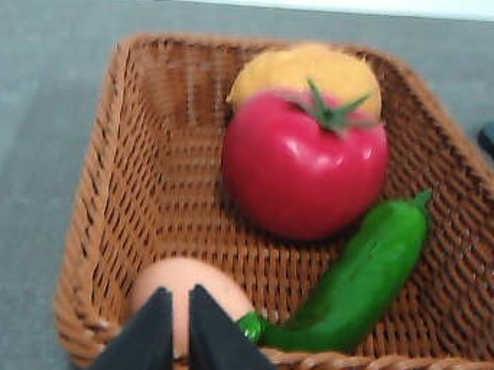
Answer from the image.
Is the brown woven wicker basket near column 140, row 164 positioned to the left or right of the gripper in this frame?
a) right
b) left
b
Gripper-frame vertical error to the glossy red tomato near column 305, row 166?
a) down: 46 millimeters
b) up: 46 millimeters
a
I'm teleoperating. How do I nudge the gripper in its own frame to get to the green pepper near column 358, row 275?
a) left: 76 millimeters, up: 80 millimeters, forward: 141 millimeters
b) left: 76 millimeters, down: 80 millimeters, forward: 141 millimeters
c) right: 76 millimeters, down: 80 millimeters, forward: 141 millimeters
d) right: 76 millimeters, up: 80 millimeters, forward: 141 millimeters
c
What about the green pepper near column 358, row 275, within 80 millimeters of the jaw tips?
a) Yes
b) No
b
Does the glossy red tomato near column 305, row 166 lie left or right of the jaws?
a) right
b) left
a
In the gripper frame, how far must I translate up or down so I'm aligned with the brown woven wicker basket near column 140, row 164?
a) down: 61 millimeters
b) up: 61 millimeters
a
